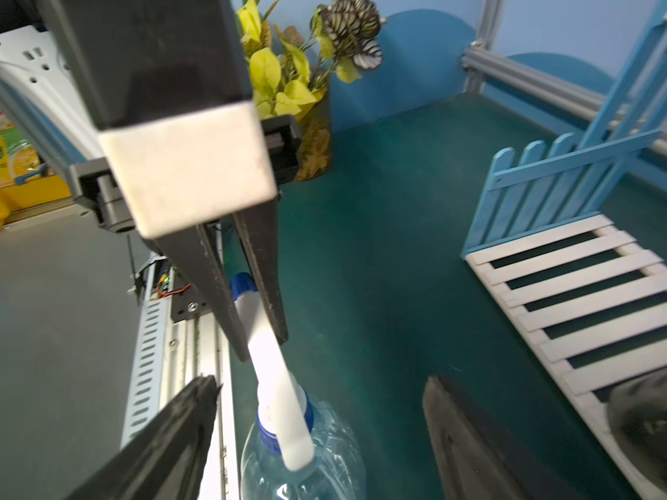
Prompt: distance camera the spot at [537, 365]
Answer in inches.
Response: 13.6 in from the camera.

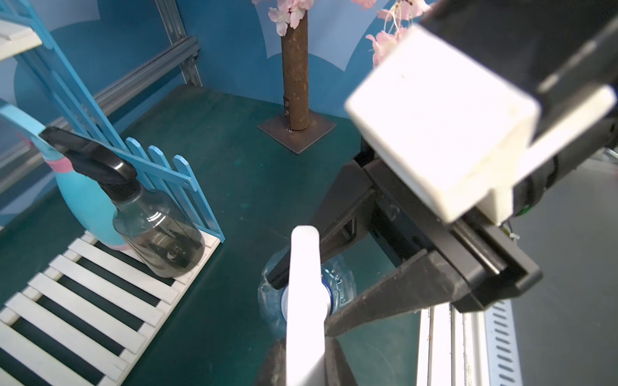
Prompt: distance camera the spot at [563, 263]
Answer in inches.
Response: 15.1 in from the camera.

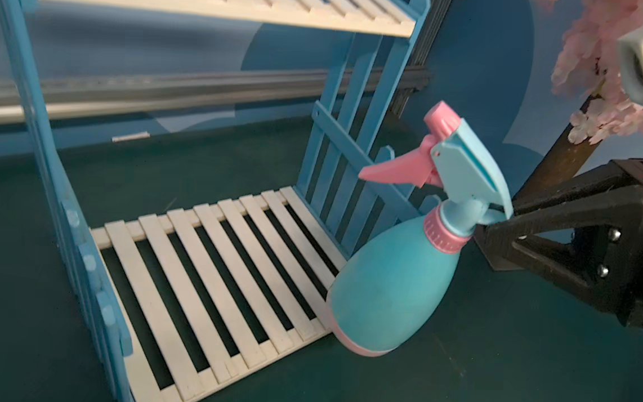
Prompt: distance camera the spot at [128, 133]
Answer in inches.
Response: 21.2 in from the camera.

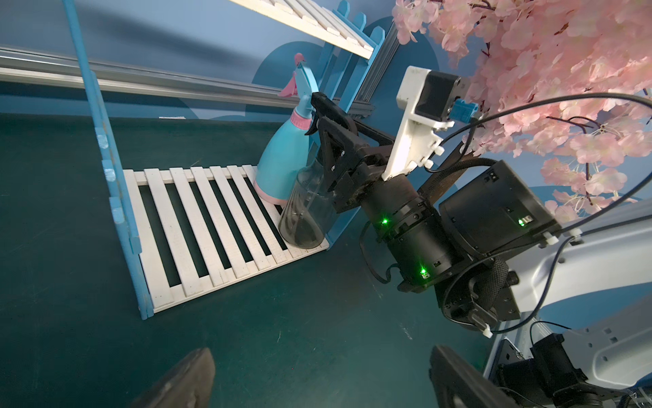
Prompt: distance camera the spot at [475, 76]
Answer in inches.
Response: 17.4 in from the camera.

